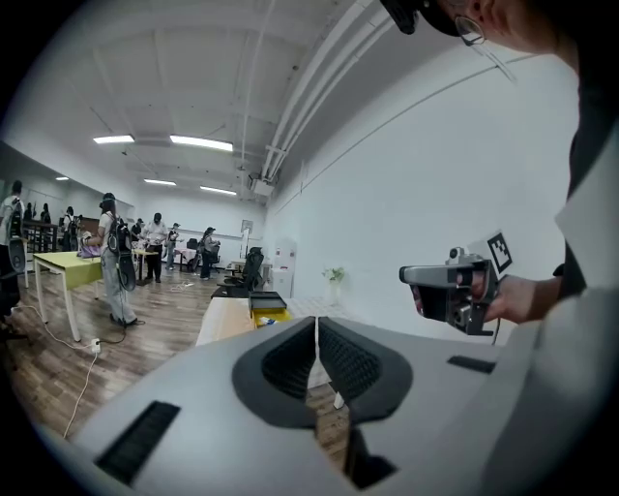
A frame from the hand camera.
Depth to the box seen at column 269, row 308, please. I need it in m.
0.766 m

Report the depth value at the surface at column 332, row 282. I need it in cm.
110.5 cm

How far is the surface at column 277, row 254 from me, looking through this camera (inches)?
82.3 in

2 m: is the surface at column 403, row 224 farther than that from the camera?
no

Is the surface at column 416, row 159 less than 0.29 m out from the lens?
no

